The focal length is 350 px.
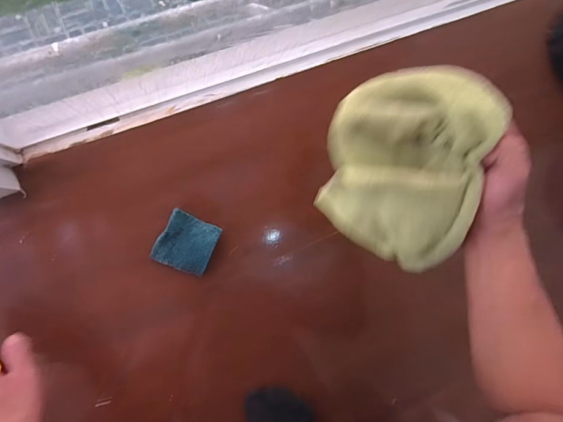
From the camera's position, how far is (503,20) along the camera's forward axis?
59.2 centimetres

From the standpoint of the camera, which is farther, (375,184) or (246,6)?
(246,6)

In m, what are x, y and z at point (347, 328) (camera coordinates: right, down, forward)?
(0.126, 0.228, 0.694)

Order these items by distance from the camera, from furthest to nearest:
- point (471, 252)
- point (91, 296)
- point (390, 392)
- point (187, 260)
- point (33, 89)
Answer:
1. point (33, 89)
2. point (390, 392)
3. point (91, 296)
4. point (187, 260)
5. point (471, 252)

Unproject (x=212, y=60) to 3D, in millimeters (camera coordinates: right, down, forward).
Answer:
(-93, -202, 461)

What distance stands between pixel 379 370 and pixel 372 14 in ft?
1.94

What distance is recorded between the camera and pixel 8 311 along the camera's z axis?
429 mm

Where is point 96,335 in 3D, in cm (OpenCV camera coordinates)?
(-28.3, 19.1, 51.4)

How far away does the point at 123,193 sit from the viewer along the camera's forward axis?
52.8 cm

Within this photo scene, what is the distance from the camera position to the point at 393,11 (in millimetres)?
525

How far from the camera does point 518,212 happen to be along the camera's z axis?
1.105 ft

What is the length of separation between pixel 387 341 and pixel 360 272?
0.13 m

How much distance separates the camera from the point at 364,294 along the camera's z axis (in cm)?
67.4

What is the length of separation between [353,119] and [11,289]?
477 millimetres

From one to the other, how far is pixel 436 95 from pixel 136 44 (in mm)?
976

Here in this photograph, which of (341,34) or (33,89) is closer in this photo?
(341,34)

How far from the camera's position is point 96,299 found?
20.33 inches

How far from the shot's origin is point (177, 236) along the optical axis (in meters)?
0.45

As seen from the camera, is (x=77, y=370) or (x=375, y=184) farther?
(x=77, y=370)

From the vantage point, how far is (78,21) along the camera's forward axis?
7.403 ft

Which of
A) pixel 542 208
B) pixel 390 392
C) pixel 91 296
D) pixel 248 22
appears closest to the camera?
pixel 91 296

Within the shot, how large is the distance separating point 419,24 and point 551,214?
0.95 metres
